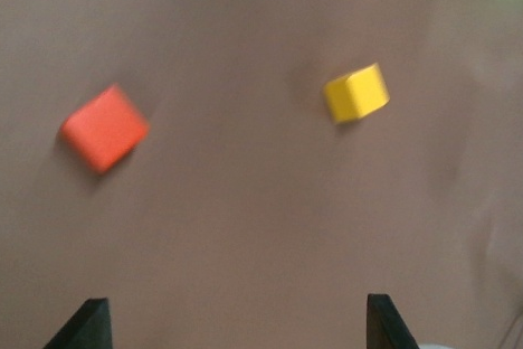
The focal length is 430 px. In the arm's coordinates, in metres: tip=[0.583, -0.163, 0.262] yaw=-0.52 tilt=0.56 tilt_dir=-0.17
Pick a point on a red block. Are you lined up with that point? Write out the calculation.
Red block: pixel (106, 129)
Spot straight below the gripper: (108, 234)
Gap right in the picture ~ -0.011 m
Gap up in the picture ~ 0.093 m
Picture right, in the arm's axes = (cos(yaw), sin(yaw)) = (cos(-0.52), sin(-0.52)) = (0.868, -0.497)
Picture up, in the arm's axes = (-sin(yaw), cos(yaw)) = (0.497, 0.868)
Move = gap right * picture right + gap up * picture up = -0.011 * (0.868, -0.497) + 0.093 * (0.497, 0.868) = (0.037, 0.086) m
Goal = tip + move = (0.583, -0.163) + (0.037, 0.086) = (0.620, -0.077) m
Length of the move = sqrt(0.037**2 + 0.086**2) = 0.094 m
Lined up (within 0.02 m)? 0.094 >= 0.02, so no
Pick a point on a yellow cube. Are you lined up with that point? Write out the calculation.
Yellow cube: pixel (358, 93)
Spot straight below the gripper: (108, 234)
Gap right in the picture ~ 0.273 m
Gap up in the picture ~ 0.148 m
Picture right, in the arm's axes = (cos(yaw), sin(yaw)) = (cos(-0.52), sin(-0.52)) = (0.868, -0.497)
Picture up, in the arm's axes = (-sin(yaw), cos(yaw)) = (0.497, 0.868)
Move = gap right * picture right + gap up * picture up = 0.273 * (0.868, -0.497) + 0.148 * (0.497, 0.868) = (0.311, -0.007) m
Goal = tip + move = (0.583, -0.163) + (0.311, -0.007) = (0.894, -0.170) m
Length of the move = sqrt(0.311**2 + (-0.007)**2) = 0.311 m
Lined up (within 0.02 m)? 0.311 >= 0.02, so no
